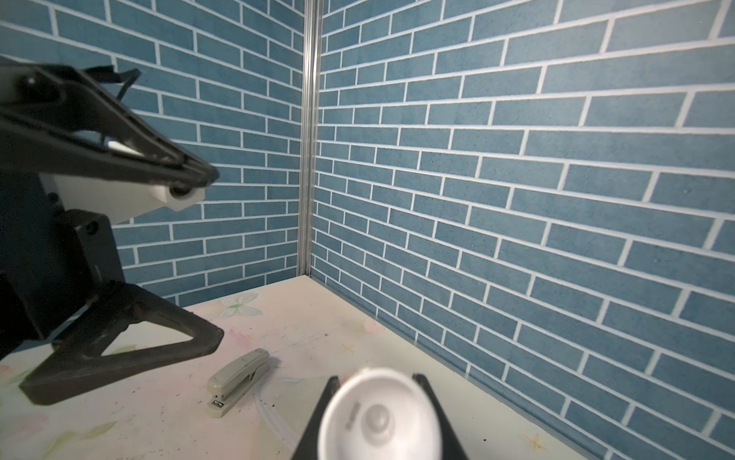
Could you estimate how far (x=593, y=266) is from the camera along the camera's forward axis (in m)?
0.367

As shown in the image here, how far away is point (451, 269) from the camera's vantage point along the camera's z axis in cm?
51.9

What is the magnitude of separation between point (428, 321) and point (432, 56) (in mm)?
501

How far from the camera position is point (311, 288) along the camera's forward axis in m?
0.735

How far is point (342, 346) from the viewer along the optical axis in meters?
0.526

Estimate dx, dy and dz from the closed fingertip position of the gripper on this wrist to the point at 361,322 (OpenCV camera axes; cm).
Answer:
(-2.7, 13.0, 52.1)

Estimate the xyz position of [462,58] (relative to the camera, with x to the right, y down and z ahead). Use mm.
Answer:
(155, -300, 455)

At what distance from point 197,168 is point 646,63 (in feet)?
1.572

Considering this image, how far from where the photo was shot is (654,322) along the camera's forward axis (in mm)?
331

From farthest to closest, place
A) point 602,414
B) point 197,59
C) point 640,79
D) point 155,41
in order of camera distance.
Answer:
1. point 197,59
2. point 155,41
3. point 602,414
4. point 640,79

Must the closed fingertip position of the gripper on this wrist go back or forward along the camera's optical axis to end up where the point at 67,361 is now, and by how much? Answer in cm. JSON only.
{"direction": "forward", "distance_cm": 3.2}

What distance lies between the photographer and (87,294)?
0.151 meters

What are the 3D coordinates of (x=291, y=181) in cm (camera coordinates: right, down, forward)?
(-24.3, -16.5, 77.0)

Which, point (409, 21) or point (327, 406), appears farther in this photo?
point (409, 21)

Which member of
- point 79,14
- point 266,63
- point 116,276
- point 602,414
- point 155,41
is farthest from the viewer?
point 266,63

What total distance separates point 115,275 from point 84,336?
0.039 metres

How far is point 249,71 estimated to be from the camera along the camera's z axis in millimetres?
617

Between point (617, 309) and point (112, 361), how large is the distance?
519 mm

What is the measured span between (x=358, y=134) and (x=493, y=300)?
0.467 meters

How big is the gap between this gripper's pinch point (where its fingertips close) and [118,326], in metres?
0.162

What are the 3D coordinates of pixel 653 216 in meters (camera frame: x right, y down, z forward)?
(0.347, -0.030, 0.321)

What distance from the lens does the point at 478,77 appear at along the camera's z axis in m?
0.441

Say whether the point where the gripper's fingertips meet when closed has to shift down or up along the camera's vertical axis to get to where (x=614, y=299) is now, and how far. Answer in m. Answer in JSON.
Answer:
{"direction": "down", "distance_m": 0.024}

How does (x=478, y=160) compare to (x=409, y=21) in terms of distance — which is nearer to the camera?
(x=478, y=160)

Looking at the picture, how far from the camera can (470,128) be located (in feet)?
1.506

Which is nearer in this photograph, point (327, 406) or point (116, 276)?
point (327, 406)

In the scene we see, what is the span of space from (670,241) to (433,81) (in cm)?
41.9
